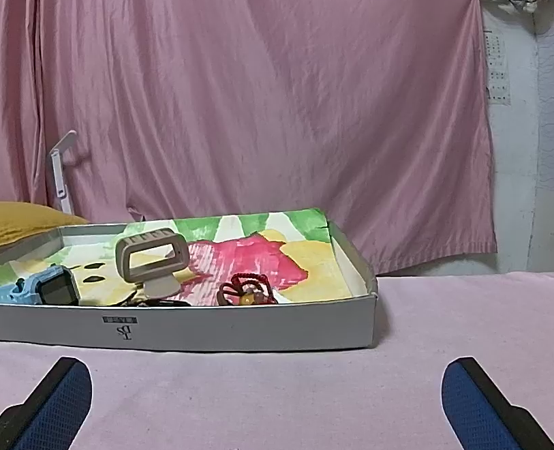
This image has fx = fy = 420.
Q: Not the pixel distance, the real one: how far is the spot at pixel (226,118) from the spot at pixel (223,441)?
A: 1.27 meters.
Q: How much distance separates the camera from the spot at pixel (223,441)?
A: 0.18 meters.
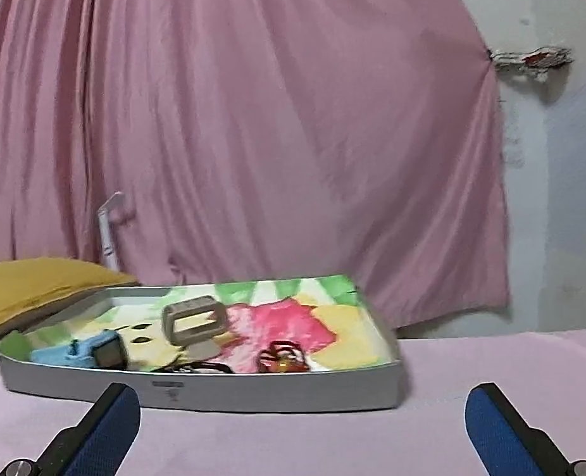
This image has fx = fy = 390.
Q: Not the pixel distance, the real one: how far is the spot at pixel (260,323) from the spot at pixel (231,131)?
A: 1.08 meters.
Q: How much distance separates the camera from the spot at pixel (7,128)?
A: 1.49 meters.
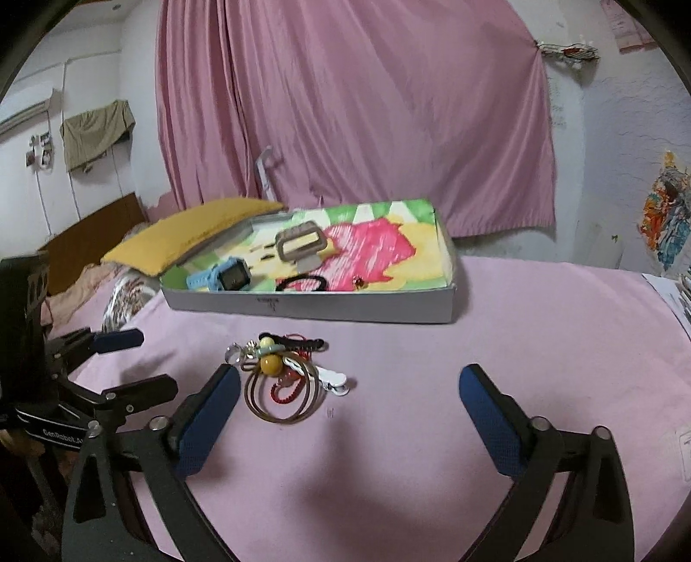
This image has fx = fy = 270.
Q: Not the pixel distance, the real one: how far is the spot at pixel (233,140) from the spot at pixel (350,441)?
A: 1.72 meters.
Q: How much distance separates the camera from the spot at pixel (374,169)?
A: 1.24 meters.
